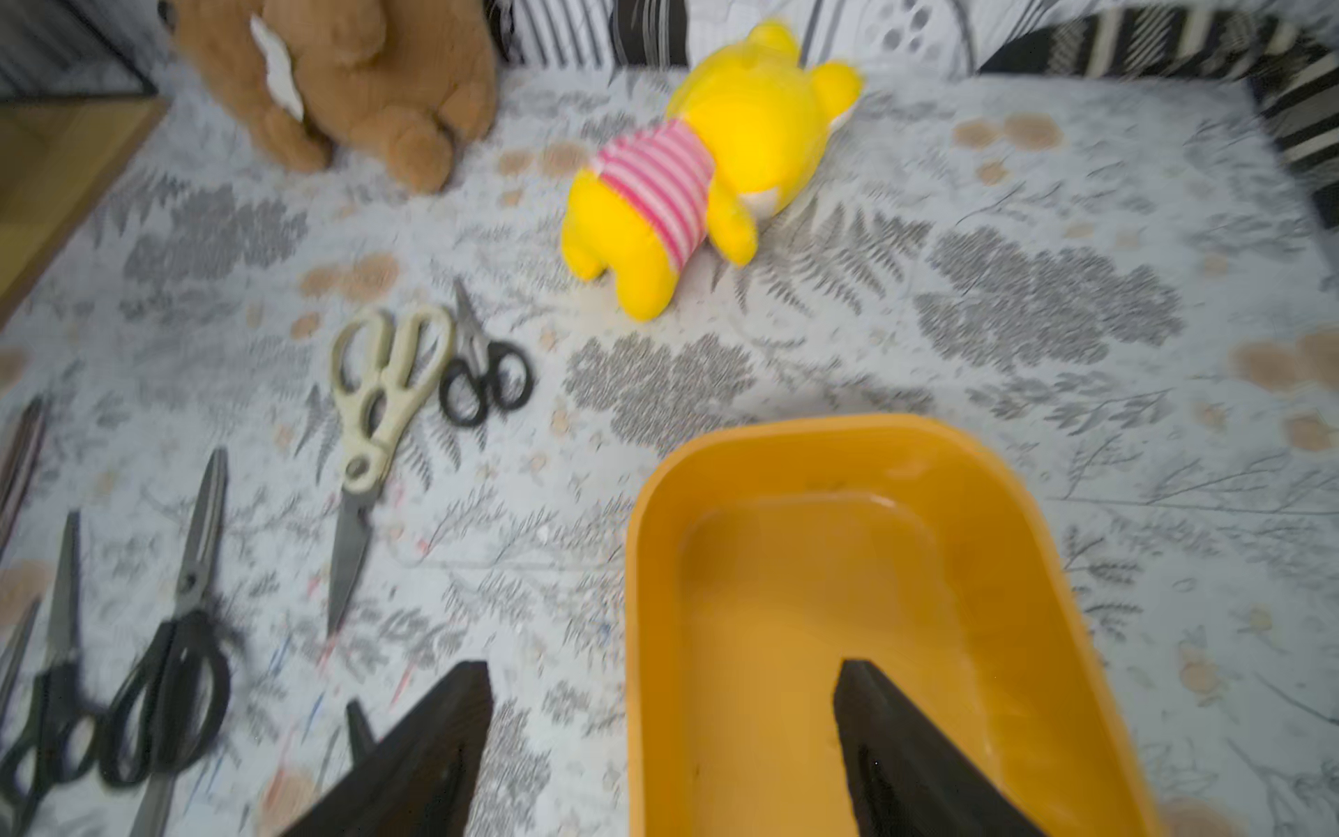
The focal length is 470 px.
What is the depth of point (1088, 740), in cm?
15.8
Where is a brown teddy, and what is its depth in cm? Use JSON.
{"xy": [392, 62], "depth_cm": 34.0}
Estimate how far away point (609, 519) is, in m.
0.261
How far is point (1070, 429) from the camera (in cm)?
25.8
